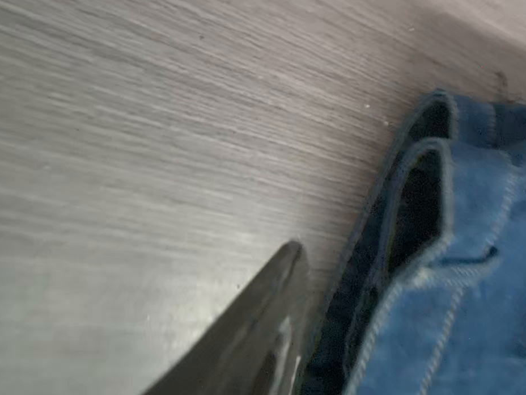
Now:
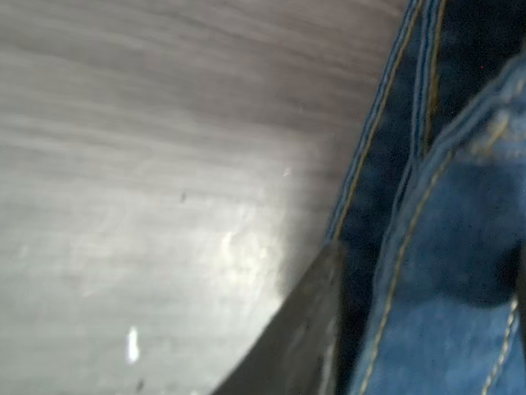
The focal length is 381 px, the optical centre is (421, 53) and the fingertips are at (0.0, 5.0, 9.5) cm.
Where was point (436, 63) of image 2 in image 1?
[396, 216]
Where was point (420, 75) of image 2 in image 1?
[386, 218]
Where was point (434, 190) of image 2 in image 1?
[388, 311]
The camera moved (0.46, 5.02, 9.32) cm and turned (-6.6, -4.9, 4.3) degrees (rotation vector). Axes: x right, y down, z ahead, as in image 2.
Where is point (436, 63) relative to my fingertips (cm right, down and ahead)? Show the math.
In image 1: (396, 216)
Lens distortion: small, but non-square pixels can throw off triangulation
Depth by eye ≈ 12.5 cm
Right of the camera = (x - centre x) · depth / focal length = (436 - 421) · 12.5 / 381 = 0.5 cm
Down from the camera = (y - centre y) · depth / focal length = (63 - 53) · 12.5 / 381 = 0.3 cm
From the fingertips = (right, down, depth) - fingertips = (0.5, 0.3, 12.5) - (0.0, 5.0, 9.5) = (0.5, -4.7, 3.0) cm
Between the fingers? no
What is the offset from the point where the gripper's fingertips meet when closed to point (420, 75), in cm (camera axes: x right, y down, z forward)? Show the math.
In image 1: (386, 218)
Lens distortion: small, but non-square pixels can throw off triangulation
Depth by eye ≈ 12.6 cm
Right of the camera = (x - centre x) · depth / focal length = (420 - 421) · 12.6 / 381 = 0.0 cm
Down from the camera = (y - centre y) · depth / focal length = (75 - 53) · 12.6 / 381 = 0.7 cm
From the fingertips = (right, down, depth) - fingertips = (0.0, 0.7, 12.6) - (0.0, 5.0, 9.5) = (0.0, -4.3, 3.1) cm
Between the fingers? no
